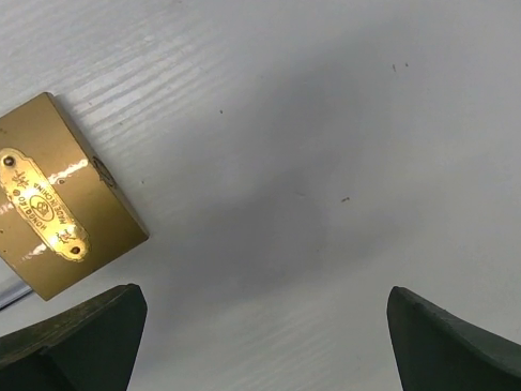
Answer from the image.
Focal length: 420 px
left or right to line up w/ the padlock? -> left
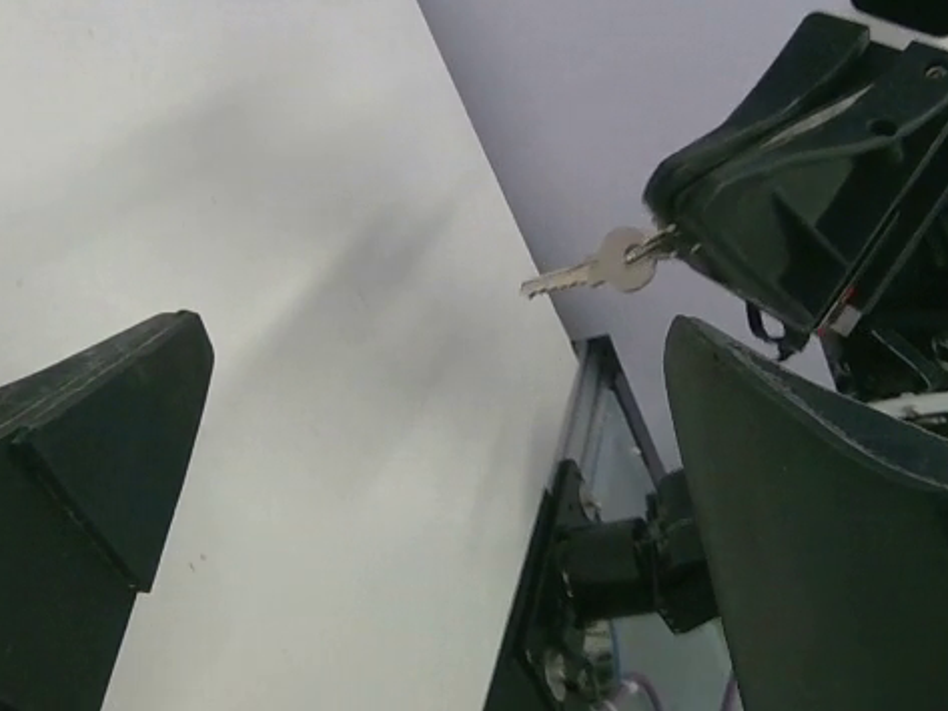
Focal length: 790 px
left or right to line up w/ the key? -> right
